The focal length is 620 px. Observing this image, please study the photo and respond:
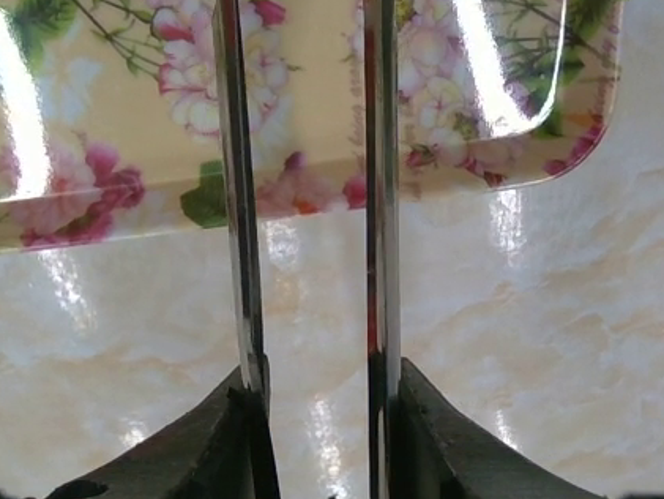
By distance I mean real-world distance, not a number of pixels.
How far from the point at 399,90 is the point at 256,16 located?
0.045 metres

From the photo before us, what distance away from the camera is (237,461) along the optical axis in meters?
0.088

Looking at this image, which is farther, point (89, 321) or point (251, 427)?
point (89, 321)

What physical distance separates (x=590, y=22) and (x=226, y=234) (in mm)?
124

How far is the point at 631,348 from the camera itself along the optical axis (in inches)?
8.99

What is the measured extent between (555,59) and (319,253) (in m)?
0.093

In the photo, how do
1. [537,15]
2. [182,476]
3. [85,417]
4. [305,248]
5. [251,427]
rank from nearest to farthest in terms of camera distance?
[182,476]
[251,427]
[537,15]
[305,248]
[85,417]

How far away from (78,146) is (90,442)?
125 millimetres

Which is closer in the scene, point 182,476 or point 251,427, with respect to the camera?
point 182,476

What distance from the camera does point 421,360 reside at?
229 millimetres

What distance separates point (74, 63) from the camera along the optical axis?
0.176 meters

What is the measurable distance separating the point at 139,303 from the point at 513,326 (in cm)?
13.4

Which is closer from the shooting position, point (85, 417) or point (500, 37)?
point (500, 37)

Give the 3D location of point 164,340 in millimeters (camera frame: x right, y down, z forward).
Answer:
(-60, 33, 224)

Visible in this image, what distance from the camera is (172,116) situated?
0.183 metres

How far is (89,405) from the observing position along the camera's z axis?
0.777ft

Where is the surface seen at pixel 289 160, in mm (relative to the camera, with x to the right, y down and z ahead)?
(-13, -27, 190)

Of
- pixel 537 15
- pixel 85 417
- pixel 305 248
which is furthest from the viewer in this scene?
pixel 85 417

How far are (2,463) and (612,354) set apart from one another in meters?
0.248

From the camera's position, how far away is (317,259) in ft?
0.688

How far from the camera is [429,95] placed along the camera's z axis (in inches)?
7.15

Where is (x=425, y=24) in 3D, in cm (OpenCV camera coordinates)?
(2.6, -6.1, 17.2)

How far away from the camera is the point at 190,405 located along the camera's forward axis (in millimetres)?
237
